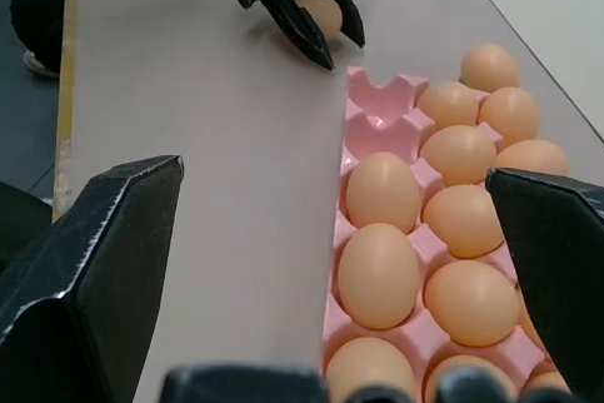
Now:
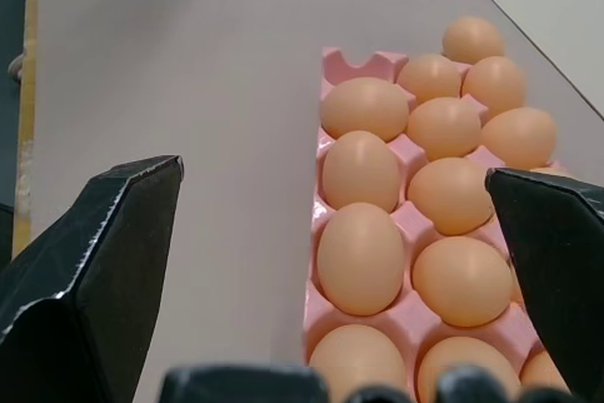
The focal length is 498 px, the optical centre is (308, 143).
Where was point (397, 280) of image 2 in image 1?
[410, 298]
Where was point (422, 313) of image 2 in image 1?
[432, 330]
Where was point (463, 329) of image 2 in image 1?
[470, 348]
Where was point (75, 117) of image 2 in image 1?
[111, 119]
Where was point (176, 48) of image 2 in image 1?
[207, 57]
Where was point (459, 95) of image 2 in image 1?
[476, 123]
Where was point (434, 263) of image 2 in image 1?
[446, 284]
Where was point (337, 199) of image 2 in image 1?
[358, 218]
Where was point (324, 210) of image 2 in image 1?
[346, 228]
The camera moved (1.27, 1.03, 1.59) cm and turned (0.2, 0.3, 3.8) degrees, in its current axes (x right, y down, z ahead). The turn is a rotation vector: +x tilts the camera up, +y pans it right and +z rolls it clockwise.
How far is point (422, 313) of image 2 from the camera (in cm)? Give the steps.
Match in image 1: (432, 330)
Lens distortion: small
With the camera's turn undone = (432, 330) rotated by (-0.2, -0.3, -3.8) degrees = (442, 323)
Disparity in x = 442 - 422 = 20 px
Pixels from centre = 442 - 308 = 134 px
Depth = (focal length * move right - pixels from centre * move ahead) / disparity = (498 * 1.27 - 134 * 1.59) / 20 = (632.46 - 213.06) / 20 = 419.4 / 20 = 21.0 cm
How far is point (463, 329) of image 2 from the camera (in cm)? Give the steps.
Match in image 1: (470, 348)
Lens distortion: small
With the camera's turn undone = (470, 348) rotated by (-0.2, -0.3, -3.8) degrees = (481, 339)
Disparity in x = 481 - 463 = 18 px
Pixels from centre = 481 - 308 = 173 px
Depth = (focal length * move right - pixels from centre * move ahead) / disparity = (498 * 1.27 - 173 * 1.59) / 18 = (632.46 - 275.07) / 18 = 357.39 / 18 = 19.9 cm
